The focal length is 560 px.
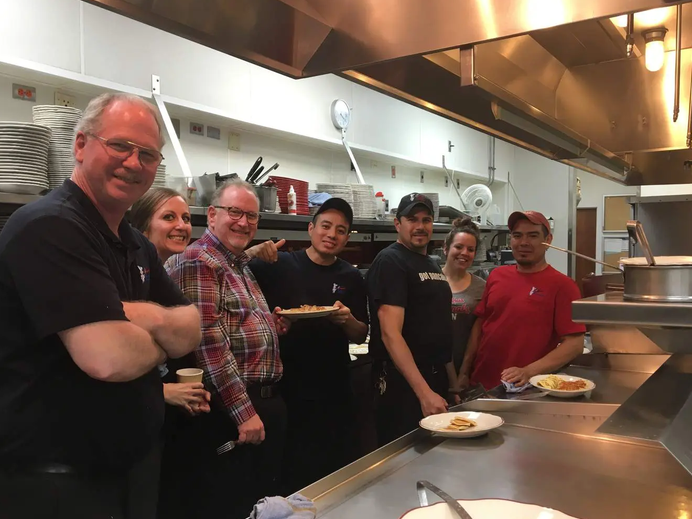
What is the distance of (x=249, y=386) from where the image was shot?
2152 mm

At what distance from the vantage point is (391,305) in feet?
8.47

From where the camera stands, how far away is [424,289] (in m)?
2.69

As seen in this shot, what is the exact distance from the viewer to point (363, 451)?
3.23 metres

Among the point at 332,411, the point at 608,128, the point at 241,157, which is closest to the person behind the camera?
the point at 332,411

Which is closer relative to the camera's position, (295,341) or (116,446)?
(116,446)

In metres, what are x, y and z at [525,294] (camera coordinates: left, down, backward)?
(-0.87, 0.17, -2.72)

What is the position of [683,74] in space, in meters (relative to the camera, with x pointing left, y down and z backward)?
(-1.79, -0.98, -3.00)

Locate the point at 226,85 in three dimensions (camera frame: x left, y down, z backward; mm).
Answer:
(857, -1247, -3971)

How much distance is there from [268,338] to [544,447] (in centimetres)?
110

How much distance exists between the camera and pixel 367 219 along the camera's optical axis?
436 centimetres

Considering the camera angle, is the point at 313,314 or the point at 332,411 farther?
the point at 332,411

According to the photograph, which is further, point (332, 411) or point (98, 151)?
point (332, 411)

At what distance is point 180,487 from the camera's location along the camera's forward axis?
208cm

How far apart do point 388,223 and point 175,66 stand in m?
1.96

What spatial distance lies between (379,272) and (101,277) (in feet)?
5.25

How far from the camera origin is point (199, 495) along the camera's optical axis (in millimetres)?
2078

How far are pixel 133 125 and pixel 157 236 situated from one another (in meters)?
0.95

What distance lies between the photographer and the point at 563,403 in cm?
185

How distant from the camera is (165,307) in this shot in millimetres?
1501

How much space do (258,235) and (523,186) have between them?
5.87 m

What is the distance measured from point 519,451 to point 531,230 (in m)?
1.53

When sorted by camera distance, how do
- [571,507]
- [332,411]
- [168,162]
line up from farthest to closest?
[168,162]
[332,411]
[571,507]
